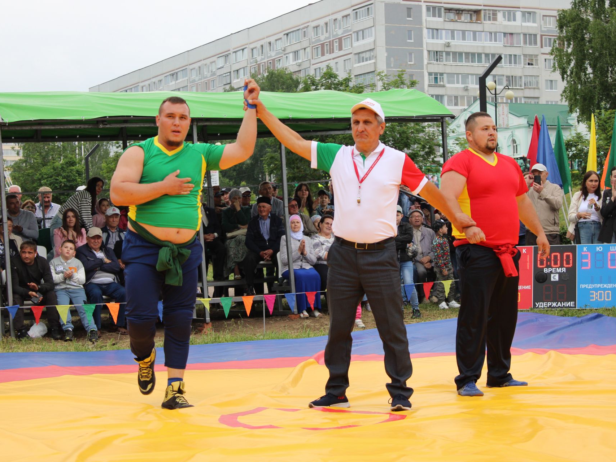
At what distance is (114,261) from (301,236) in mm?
2820

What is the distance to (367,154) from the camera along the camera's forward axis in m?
4.53

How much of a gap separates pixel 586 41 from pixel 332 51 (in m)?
38.4

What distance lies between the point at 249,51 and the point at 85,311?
72.9 metres

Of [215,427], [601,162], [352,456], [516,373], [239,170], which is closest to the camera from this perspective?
[352,456]

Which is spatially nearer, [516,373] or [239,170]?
[516,373]

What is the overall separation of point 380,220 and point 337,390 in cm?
111

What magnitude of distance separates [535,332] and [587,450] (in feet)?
15.4

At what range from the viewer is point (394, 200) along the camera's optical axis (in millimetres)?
4490

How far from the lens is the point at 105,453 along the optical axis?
11.1 feet

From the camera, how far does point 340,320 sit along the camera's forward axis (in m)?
4.50

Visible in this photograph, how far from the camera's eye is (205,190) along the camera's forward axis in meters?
14.1

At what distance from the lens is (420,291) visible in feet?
37.3

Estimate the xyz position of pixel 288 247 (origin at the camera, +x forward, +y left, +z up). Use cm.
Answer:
(1039, 28, -24)

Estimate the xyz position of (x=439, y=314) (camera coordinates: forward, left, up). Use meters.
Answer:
(10.37, -1.93, -1.23)

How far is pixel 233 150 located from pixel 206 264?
5.96 meters

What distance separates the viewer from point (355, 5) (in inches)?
2680

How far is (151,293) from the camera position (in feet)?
14.9

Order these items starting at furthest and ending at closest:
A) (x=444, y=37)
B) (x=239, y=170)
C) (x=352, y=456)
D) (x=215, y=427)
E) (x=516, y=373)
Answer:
(x=444, y=37), (x=239, y=170), (x=516, y=373), (x=215, y=427), (x=352, y=456)

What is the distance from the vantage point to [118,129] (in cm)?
1262

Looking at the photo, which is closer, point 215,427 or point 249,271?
point 215,427

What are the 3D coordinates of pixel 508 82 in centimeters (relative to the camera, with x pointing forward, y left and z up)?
(7708, -2189, 1616)
